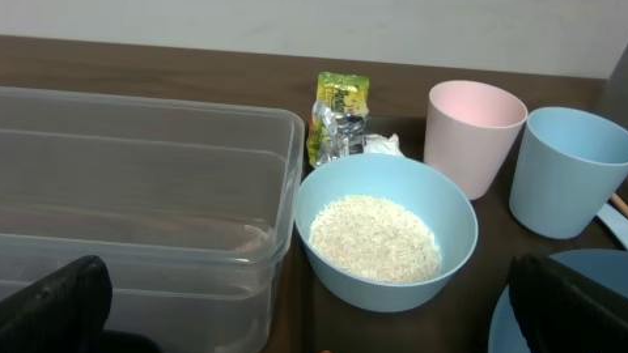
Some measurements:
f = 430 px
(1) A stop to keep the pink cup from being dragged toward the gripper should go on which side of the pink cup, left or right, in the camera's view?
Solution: left
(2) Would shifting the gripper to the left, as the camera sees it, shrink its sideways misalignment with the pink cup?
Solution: no
